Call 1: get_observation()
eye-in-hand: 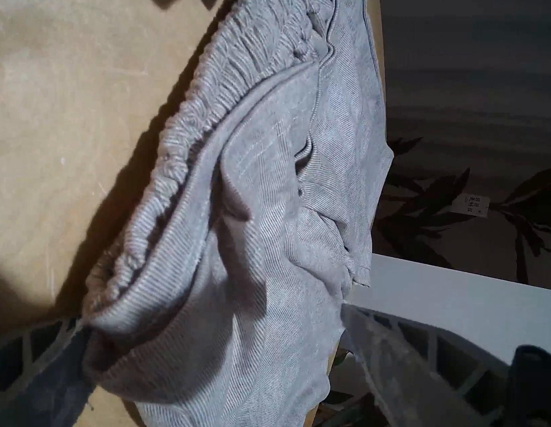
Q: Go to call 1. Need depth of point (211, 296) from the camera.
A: 12.7 cm
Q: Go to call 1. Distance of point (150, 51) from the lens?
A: 10.7 cm
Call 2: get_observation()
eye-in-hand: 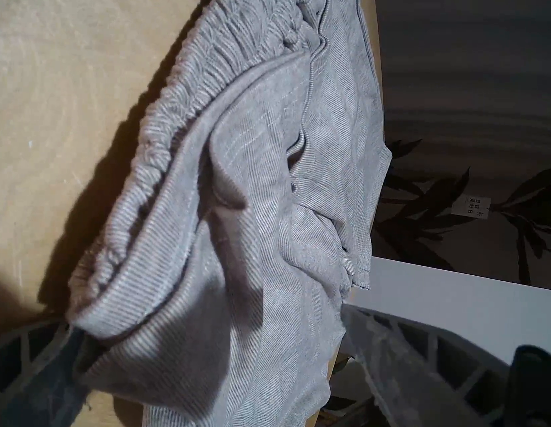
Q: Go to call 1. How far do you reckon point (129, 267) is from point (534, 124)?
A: 140.6 cm
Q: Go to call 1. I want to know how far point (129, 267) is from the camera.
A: 8.7 cm
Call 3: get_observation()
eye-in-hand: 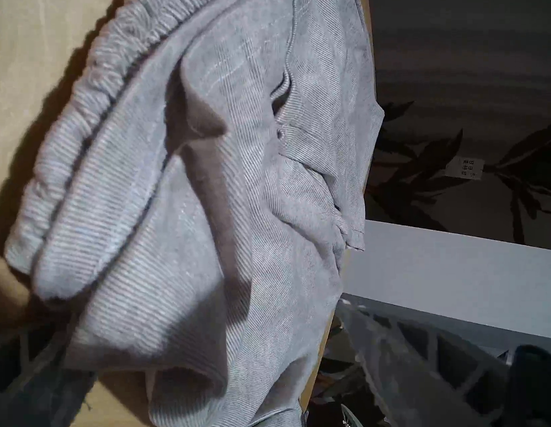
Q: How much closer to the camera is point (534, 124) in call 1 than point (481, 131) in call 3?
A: 25.6 cm
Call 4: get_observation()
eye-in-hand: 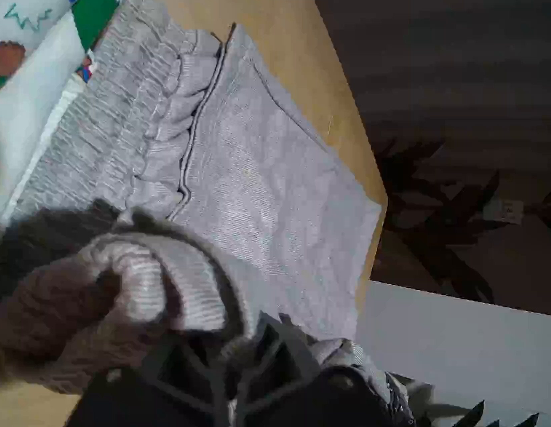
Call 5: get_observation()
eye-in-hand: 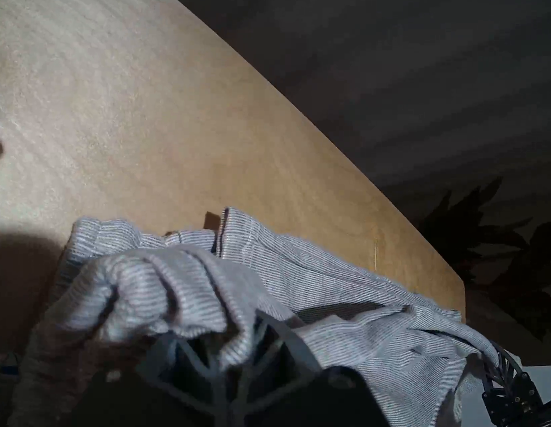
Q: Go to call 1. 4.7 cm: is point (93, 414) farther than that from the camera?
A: yes
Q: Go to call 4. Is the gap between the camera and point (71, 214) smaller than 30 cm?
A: yes
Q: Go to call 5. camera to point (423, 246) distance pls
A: 45.4 cm
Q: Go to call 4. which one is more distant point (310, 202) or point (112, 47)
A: point (310, 202)
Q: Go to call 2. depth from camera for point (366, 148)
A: 44.3 cm
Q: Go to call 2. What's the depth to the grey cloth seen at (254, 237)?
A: 13.0 cm
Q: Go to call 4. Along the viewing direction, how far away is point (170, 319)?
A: 9.4 cm
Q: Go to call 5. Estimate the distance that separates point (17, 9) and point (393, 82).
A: 84.0 cm
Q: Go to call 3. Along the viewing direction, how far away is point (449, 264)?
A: 78.6 cm
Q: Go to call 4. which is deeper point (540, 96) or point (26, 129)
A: point (540, 96)
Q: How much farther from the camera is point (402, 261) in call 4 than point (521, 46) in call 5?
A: 55.5 cm
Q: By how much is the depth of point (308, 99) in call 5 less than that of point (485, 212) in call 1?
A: 25.9 cm
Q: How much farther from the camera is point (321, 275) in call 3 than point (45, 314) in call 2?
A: 30.6 cm
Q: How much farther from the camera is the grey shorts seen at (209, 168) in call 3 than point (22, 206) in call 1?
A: 4.2 cm
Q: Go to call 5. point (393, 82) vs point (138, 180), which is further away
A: point (393, 82)
